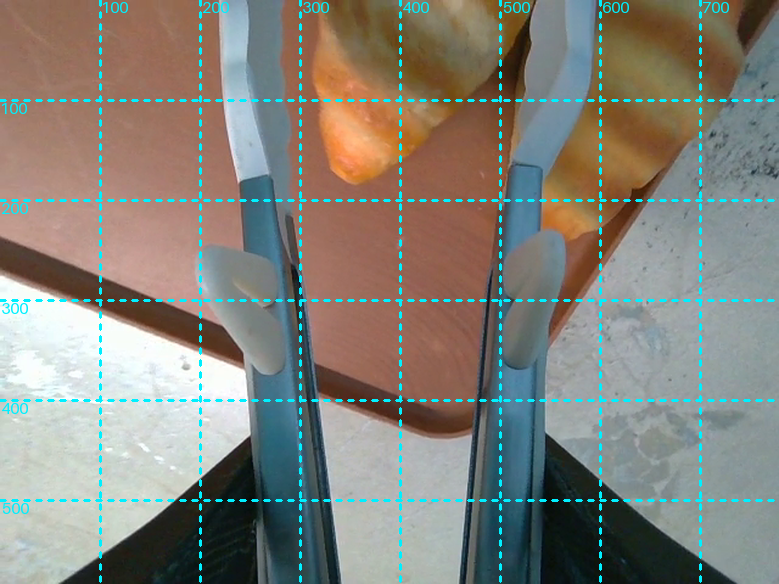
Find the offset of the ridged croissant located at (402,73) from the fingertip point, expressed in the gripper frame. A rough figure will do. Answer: Right by 0.00 m, up by 0.06 m, forward by 0.10 m.
